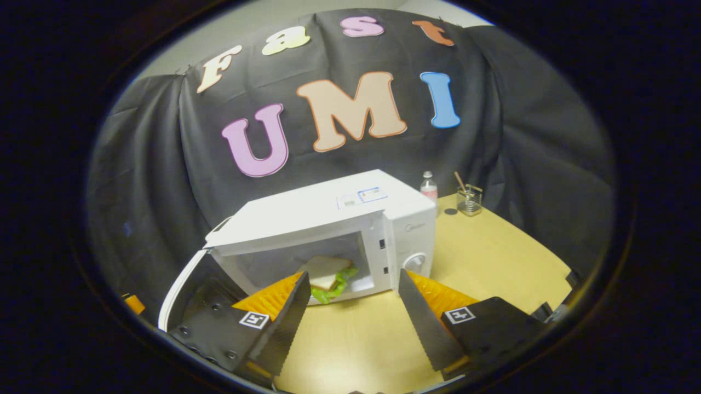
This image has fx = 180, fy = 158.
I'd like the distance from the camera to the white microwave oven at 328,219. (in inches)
10.1 inches
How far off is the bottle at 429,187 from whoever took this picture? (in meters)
0.578 meters
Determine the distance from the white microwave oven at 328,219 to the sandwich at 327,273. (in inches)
6.6 inches
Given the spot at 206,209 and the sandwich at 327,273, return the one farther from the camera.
The spot at 206,209
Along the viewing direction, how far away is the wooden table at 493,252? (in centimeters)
35.8 centimeters
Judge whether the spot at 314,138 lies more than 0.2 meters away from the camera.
Yes
